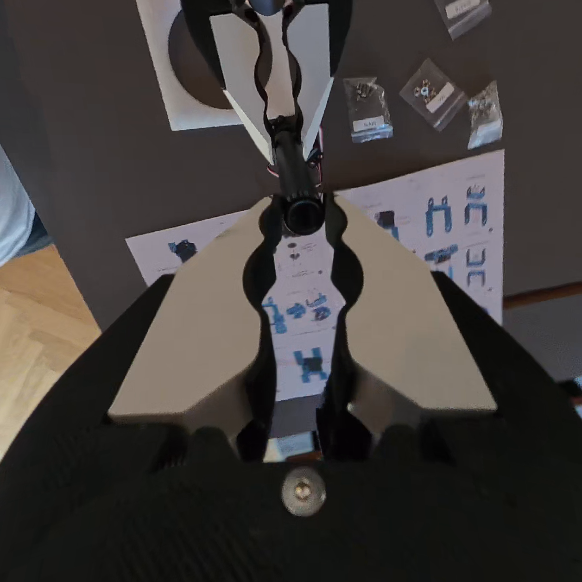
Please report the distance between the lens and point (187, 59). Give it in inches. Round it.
12
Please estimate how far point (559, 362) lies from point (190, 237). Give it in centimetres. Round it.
54
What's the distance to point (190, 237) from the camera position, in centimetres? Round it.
41
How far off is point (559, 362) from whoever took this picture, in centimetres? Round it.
55
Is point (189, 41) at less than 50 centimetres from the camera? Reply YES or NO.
YES
